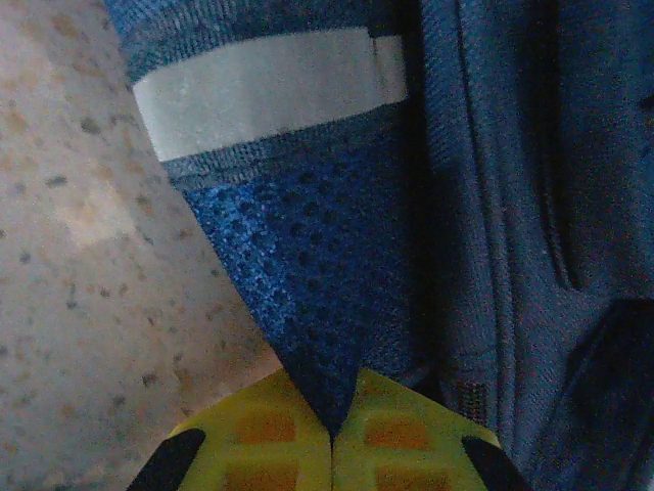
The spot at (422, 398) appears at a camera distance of 0.07 m.
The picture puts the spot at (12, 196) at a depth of 0.06 m.
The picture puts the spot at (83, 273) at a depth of 0.07 m.
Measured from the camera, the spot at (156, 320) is 0.08 m away.
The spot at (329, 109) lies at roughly 0.06 m from the camera.
